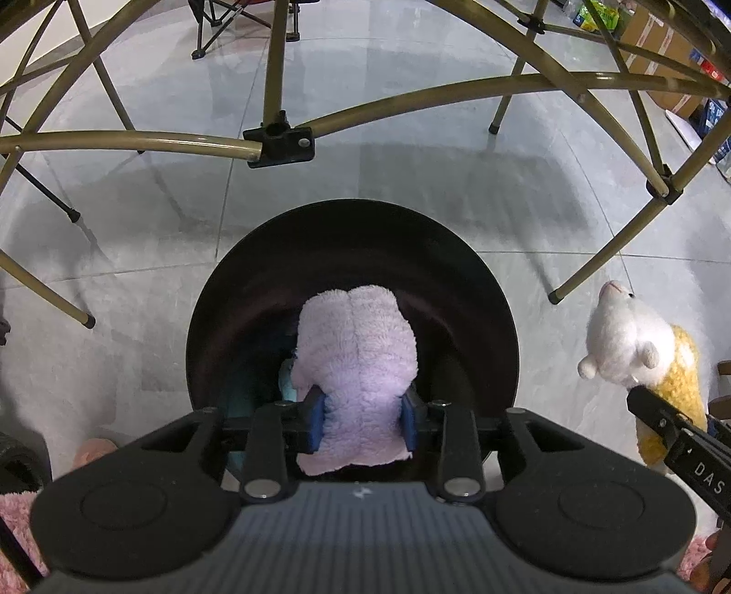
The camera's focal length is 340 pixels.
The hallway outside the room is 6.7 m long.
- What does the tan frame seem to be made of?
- It seems to be made of metal tubing with black plastic joints.
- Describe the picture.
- A black gripper holds a fluffy pale purple item over a round black container on a grey tiled floor, with a tubular frame above and a white and yellow plush toy to the right.
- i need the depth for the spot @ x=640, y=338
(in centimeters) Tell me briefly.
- The spot @ x=640, y=338 lies at roughly 13.9 cm from the camera.
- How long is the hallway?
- 6.7 m
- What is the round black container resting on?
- The grey tiled floor
